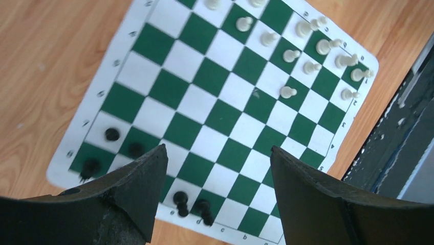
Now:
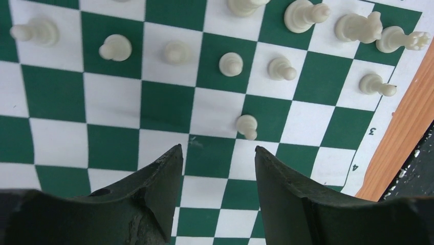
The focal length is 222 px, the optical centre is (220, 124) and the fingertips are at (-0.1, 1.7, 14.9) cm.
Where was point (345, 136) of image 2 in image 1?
[330, 122]
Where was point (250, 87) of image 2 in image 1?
[293, 72]
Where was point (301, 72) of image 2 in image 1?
[317, 75]
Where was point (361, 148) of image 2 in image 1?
[337, 134]
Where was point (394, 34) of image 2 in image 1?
[358, 71]
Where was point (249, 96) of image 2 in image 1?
[291, 77]
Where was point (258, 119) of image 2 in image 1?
[291, 92]
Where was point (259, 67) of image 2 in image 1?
[300, 64]
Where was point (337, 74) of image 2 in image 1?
[332, 83]
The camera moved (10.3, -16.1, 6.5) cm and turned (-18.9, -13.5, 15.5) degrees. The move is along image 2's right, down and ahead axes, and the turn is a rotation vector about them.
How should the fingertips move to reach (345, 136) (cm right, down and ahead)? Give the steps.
Match in image 1: (330, 122)
Lens distortion: small
Corrected for the turn = (330, 122) rotated by (18.9, 13.5, -15.5) degrees = (403, -8)
Parallax in y = -8 − 136 = -144 px
Pixels from centre = -8 − 124 = -132 px
Depth = (focal length × move down − pixels from centre × move ahead) ÷ parallax = (222 × (-16.1) − (-132) × 6.5) ÷ (-144) = (-3574.2 − (-858)) ÷ (-144) = -2716.2 ÷ (-144) = 18.9 cm
Right of the camera = (x − centre x) × depth ÷ focal length = (345 − 220) × 18.9 ÷ 222 = 10.6 cm
Down from the camera = (y − centre y) × depth ÷ focal length = (136 − 124) × 18.9 ÷ 222 = 1.0 cm
From the fingertips = (right, down, depth) − fingertips = (10.6, 1.0, 18.9) − (-0.1, 1.7, 14.9) = (10.7, -0.7, 4.0) cm
Would the fingertips close on that exact spot? no
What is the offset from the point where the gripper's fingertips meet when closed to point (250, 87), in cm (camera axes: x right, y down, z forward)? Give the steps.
Match in image 1: (293, 72)
Lens distortion: small
Corrected for the turn = (293, 72) rotated by (18.9, 13.5, -15.5) degrees = (342, -60)
Parallax in y = -60 − 87 = -147 px
Pixels from centre = -60 − 124 = -184 px
Depth = (focal length × move down − pixels from centre × move ahead) ÷ parallax = (222 × (-16.1) − (-184) × 6.5) ÷ (-147) = (-3574.2 − (-1196)) ÷ (-147) = -2378.2 ÷ (-147) = 16.2 cm
Right of the camera = (x − centre x) × depth ÷ focal length = (250 − 220) × 16.2 ÷ 222 = 2.2 cm
Down from the camera = (y − centre y) × depth ÷ focal length = (87 − 124) × 16.2 ÷ 222 = -2.7 cm
From the fingertips = (right, down, depth) − fingertips = (2.2, -2.7, 16.2) − (-0.1, 1.7, 14.9) = (2.3, -4.4, 1.3) cm
Would the fingertips close on that exact spot? no
